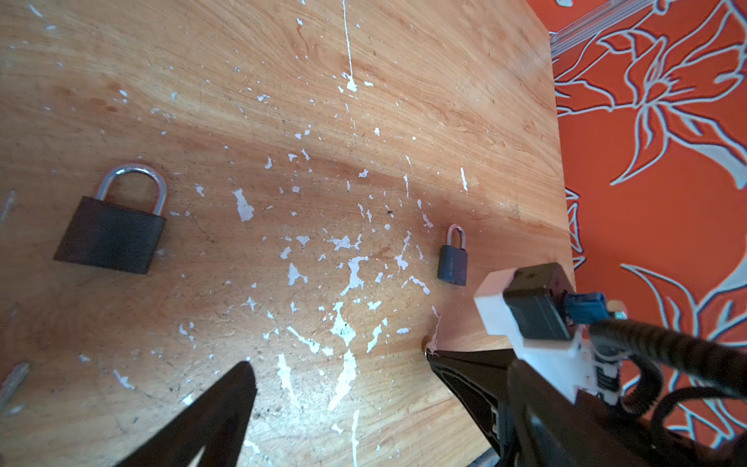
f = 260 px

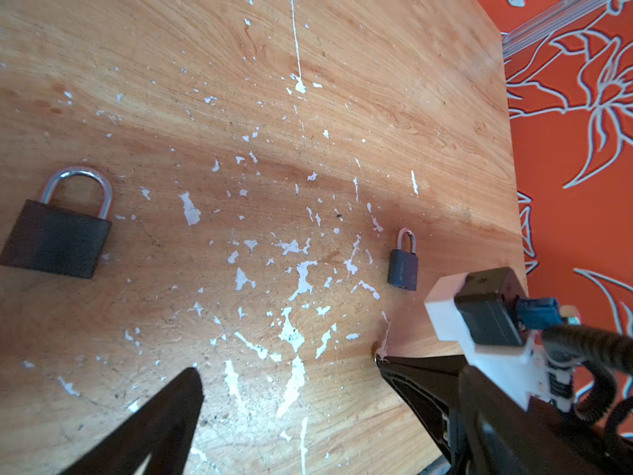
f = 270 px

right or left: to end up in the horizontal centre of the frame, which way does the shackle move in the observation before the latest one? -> right
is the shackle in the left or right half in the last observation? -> left
